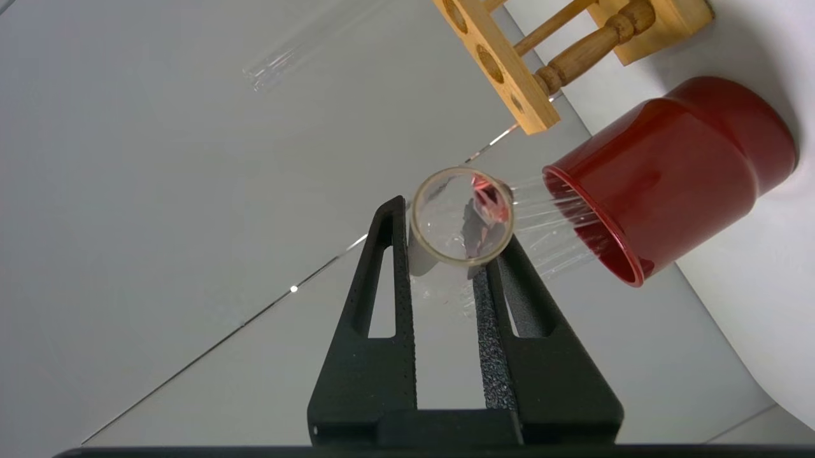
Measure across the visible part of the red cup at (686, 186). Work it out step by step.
True span ≈ 7.5 cm
Opposite edges: (633, 108), (717, 232)
Span in the image = √((717 - 633)² + (232 - 108)²) = 150 px
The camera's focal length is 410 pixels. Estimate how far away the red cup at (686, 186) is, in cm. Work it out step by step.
Distance = focal length × true span / span in the image = 410 × 7.5 / 150 = 20.5 cm
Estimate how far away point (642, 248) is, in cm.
19.3
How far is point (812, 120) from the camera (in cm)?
17.3
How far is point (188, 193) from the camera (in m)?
0.433
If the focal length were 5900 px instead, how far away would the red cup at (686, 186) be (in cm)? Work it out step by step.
Distance = focal length × true span / span in the image = 5900 × 7.5 / 150 = 295.0 cm
